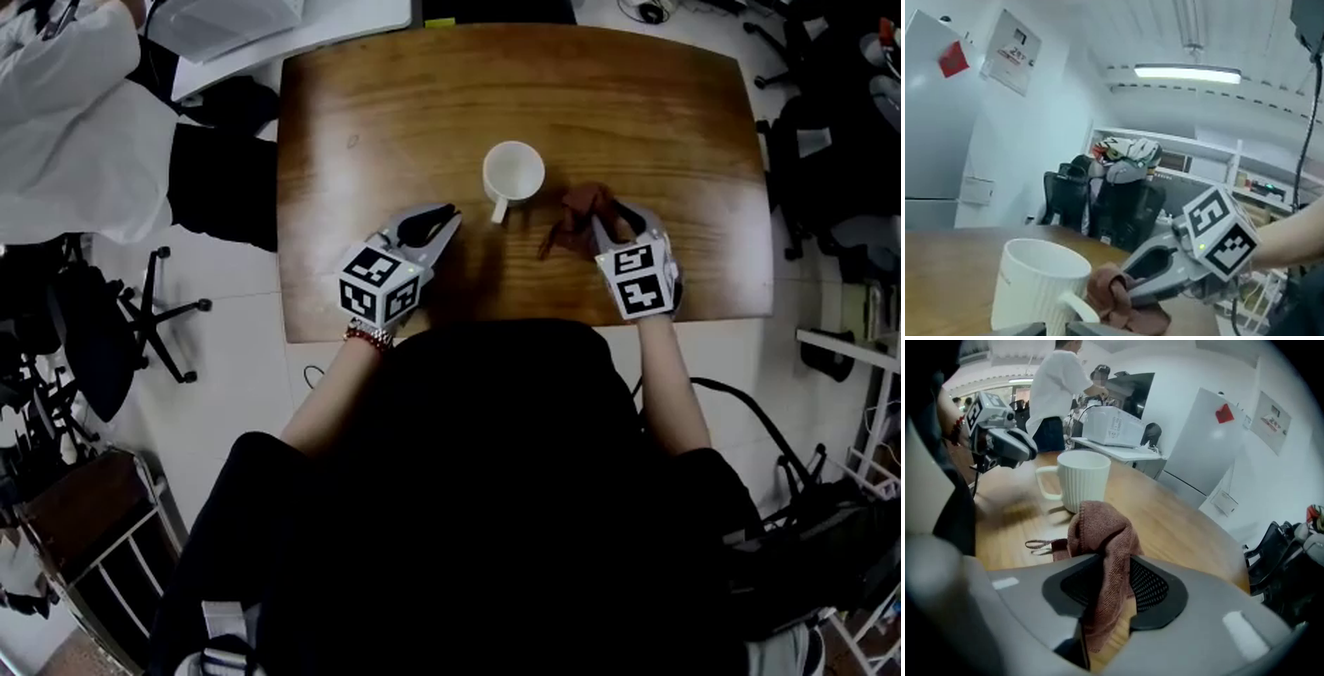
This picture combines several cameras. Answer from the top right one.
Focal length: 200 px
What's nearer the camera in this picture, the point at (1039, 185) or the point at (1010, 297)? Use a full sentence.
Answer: Between the point at (1010, 297) and the point at (1039, 185), the nearer to the camera turns out to be the point at (1010, 297).
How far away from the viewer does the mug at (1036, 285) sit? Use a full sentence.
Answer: From the lens, the mug at (1036, 285) is about 0.14 m away.
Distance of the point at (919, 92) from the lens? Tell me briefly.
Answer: The depth of the point at (919, 92) is 0.63 m.
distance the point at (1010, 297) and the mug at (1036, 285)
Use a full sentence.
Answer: The distance separating the point at (1010, 297) and the mug at (1036, 285) is roughly 0.03 m.
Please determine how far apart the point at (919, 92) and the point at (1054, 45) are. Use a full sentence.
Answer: The distance separating the point at (919, 92) and the point at (1054, 45) is roughly 1.63 m.
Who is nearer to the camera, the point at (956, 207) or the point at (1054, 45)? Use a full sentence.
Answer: In this photo, of the point at (956, 207) and the point at (1054, 45), the one closer to the camera is the point at (956, 207).
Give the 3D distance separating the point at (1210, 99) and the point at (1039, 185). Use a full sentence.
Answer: The 3D distance between the point at (1210, 99) and the point at (1039, 185) comes to 3.08 m.
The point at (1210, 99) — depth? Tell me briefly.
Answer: The depth at the point at (1210, 99) is 3.51 m.
